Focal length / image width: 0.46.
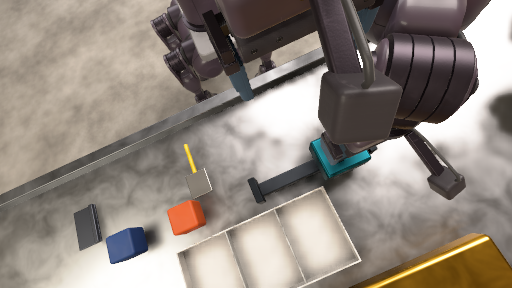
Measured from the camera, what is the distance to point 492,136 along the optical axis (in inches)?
19.74

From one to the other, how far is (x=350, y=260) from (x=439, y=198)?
21.5 cm

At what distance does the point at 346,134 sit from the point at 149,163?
0.582 metres

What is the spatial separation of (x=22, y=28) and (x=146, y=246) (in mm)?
2632

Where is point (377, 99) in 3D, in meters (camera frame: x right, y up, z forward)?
(0.043, 0.016, 0.087)

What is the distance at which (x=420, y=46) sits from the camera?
0.187 metres

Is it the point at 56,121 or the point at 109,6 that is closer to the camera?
the point at 56,121

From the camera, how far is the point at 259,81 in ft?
1.905

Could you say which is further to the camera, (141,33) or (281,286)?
(141,33)

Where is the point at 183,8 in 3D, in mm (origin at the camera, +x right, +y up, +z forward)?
(-285, 532, 961)

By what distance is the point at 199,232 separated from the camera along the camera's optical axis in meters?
0.532

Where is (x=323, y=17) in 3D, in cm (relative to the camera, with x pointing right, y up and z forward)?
(2.8, 5.2, 10.0)

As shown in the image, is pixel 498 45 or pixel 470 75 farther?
pixel 498 45

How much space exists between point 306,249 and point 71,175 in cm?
57.4

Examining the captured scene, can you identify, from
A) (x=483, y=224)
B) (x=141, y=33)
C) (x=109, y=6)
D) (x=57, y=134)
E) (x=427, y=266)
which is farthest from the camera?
(x=109, y=6)

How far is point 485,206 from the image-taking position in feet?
1.538

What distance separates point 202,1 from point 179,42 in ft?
1.217

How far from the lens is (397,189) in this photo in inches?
19.66

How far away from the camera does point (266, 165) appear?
552mm

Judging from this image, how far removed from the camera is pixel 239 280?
49.1cm

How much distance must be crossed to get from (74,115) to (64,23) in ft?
2.916

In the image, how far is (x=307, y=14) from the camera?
146 mm

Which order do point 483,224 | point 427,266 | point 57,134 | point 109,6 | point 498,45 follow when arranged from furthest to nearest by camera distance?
1. point 109,6
2. point 57,134
3. point 498,45
4. point 483,224
5. point 427,266
